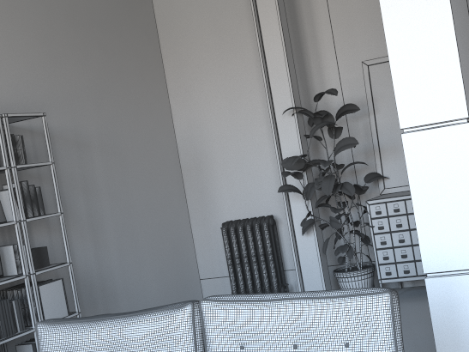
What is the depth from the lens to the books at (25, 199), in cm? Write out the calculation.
Edges: (20, 181), (30, 217)
Physical size across the line of sight ≈ 30.6 cm
Size in pixels = √((30 - 20)² + (217 - 181)²) = 37 px
Focal length ≈ 760 px
Distance = focal length · physical size / size in pixels = 760 · 30.6 / 37 = 628.5 cm
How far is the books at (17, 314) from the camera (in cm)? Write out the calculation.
Edges: (15, 297), (22, 332)
Physical size across the line of sight ≈ 27.3 cm
Size in pixels = √((22 - 15)² + (332 - 297)²) = 36 px
Distance = focal length · physical size / size in pixels = 760 · 27.3 / 36 = 576.3 cm
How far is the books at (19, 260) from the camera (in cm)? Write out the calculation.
Edges: (15, 244), (21, 274)
Physical size across the line of sight ≈ 24.3 cm
Size in pixels = √((21 - 15)² + (274 - 244)²) = 31 px
Distance = focal length · physical size / size in pixels = 760 · 24.3 / 31 = 595.7 cm
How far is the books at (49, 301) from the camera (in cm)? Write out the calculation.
Edges: (50, 280), (54, 318)
Physical size across the line of sight ≈ 31.6 cm
Size in pixels = √((54 - 50)² + (318 - 280)²) = 38 px
Distance = focal length · physical size / size in pixels = 760 · 31.6 / 38 = 632.0 cm
